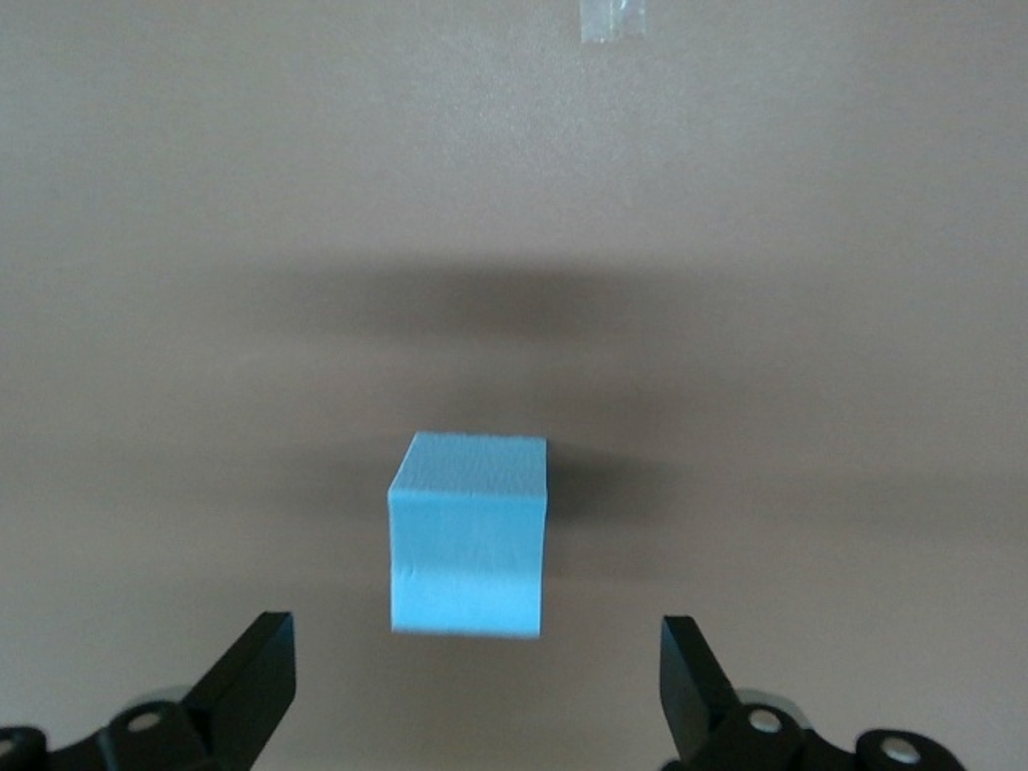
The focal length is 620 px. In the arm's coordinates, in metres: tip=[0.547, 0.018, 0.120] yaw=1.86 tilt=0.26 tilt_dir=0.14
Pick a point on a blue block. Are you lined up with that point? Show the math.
Blue block: at (469, 535)
Spot straight below the gripper: (500, 479)
Error right in the image ≈ -0.011 m
Error up in the image ≈ -0.017 m
Image right, in the arm's axes = (cos(yaw), sin(yaw)) = (cos(1.86), sin(1.86)) = (-0.285, 0.958)
Image up, in the arm's axes = (-sin(yaw), cos(yaw)) = (-0.958, -0.285)
Move = error right × image right + error up × image up = -0.011 × (-0.285, 0.958) + (-0.017) × (-0.958, -0.285) = (0.019, -0.006) m
Target = tip + move = (0.547, 0.018) + (0.019, -0.006) = (0.566, 0.012) m
Distance to move = √(0.019² + (-0.006)²) = 0.01992 m
Lined up (within 0.02 m)? 0.01992 < 0.02, so yes
